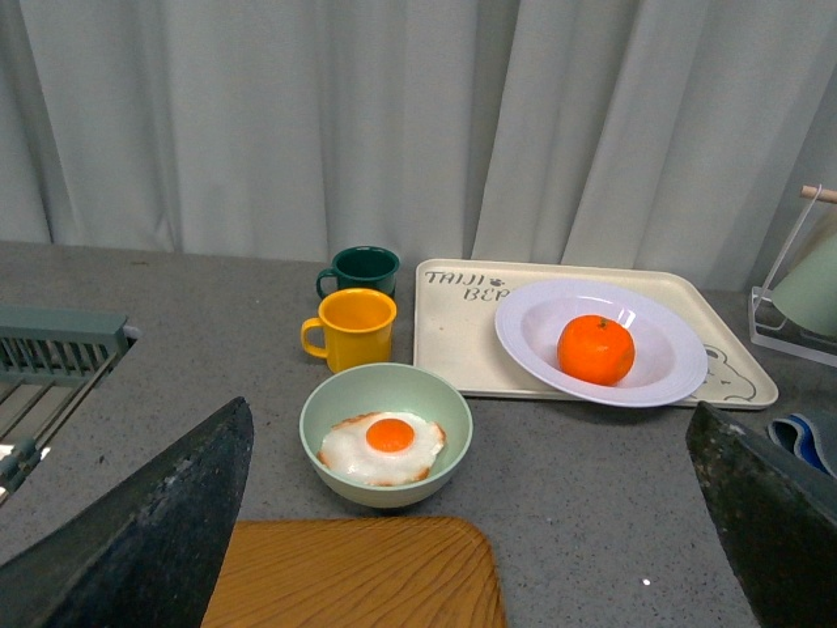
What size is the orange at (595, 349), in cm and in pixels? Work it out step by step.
True size: about 7.6 cm
Edge pixels: (559, 337), (634, 362)
Apparent size = sqrt((634 - 559)^2 + (362 - 337)^2) = 79 px
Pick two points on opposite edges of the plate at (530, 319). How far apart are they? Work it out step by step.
True size: about 22.4 cm
Edge pixels: (497, 308), (705, 377)
Apparent size = sqrt((705 - 497)^2 + (377 - 308)^2) = 219 px
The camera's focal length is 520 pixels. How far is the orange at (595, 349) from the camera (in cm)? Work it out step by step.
Distance from the camera = focal length * true size / apparent size = 520 * 7.6 / 79 = 50.0 cm
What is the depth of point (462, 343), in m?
0.592
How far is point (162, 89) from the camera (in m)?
0.625
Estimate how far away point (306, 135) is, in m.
0.639
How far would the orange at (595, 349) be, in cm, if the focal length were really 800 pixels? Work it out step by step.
Distance from the camera = focal length * true size / apparent size = 800 * 7.6 / 79 = 77.0 cm
